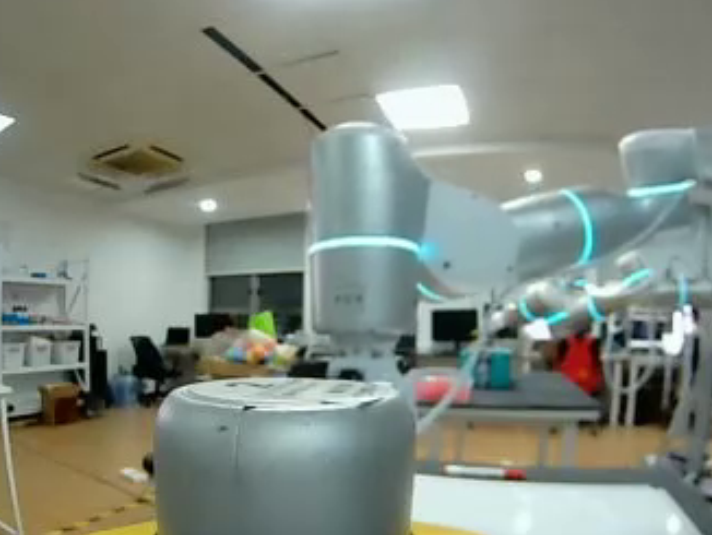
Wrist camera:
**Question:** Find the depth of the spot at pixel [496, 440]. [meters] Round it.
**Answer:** 3.5 m

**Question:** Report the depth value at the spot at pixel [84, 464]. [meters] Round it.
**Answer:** 2.6 m

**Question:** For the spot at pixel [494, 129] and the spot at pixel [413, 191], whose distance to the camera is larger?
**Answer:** the spot at pixel [494, 129]

